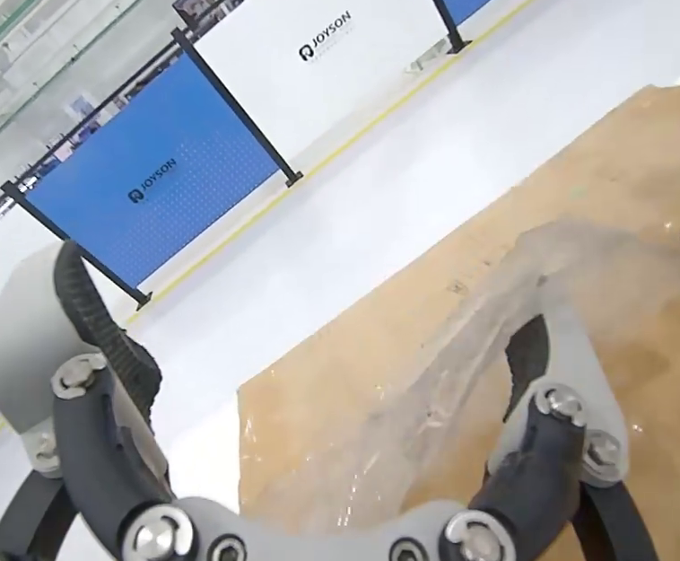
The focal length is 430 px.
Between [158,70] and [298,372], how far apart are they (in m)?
2.96

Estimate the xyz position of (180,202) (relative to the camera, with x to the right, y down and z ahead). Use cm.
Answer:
(-110.6, -54.1, 290.4)

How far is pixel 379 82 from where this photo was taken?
294.8 cm

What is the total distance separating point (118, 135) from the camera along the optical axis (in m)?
2.59

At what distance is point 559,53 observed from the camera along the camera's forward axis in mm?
2147

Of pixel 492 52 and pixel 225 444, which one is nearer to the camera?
pixel 225 444

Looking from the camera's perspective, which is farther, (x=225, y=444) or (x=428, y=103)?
(x=428, y=103)

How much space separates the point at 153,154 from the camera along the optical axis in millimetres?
2706

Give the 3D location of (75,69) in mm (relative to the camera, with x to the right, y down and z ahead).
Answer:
(-4444, -3545, 6672)

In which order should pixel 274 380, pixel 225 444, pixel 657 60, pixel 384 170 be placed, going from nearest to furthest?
pixel 274 380 < pixel 225 444 < pixel 657 60 < pixel 384 170

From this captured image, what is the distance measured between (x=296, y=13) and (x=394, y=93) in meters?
0.92

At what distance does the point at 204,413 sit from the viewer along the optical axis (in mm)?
1782

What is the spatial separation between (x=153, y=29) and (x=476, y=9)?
6241 millimetres

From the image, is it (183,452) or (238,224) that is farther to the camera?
(238,224)

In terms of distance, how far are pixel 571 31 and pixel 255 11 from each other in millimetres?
1803

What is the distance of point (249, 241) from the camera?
2.76 metres

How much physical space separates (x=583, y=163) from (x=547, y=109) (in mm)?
1931

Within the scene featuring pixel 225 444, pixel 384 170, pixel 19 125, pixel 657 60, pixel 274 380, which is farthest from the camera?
pixel 19 125

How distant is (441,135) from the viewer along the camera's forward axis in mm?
2258

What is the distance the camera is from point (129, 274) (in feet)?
9.95

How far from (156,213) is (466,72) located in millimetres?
2241

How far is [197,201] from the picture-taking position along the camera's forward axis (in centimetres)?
294.3

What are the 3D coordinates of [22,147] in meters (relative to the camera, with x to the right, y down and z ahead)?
(-5.423, -2.261, 6.777)
